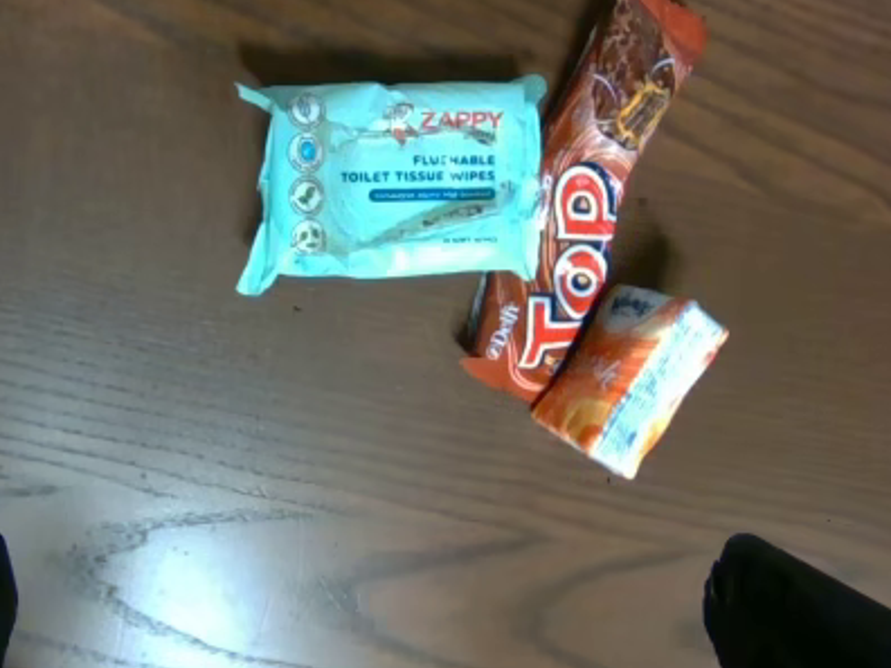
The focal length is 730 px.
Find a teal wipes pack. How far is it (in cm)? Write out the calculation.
Position in the image: (403, 165)
Endpoints: (258, 189), (535, 181)
Span in the image = √((535 − 258)² + (189 − 181)²) = 277 px
Actual span ≈ 10.8 cm
Distance = focal length × actual span / span in the image = 730 × 10.8 / 277 = 28.5 cm
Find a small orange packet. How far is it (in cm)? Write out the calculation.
Position in the image: (653, 338)
Endpoints: (581, 446), (679, 300)
Span in the image = √((679 − 581)² + (446 − 300)²) = 176 px
Actual span ≈ 6.9 cm
Distance = focal length × actual span / span in the image = 730 × 6.9 / 176 = 28.6 cm
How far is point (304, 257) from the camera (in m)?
0.268
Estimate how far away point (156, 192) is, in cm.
28.6
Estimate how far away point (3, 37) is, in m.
0.266
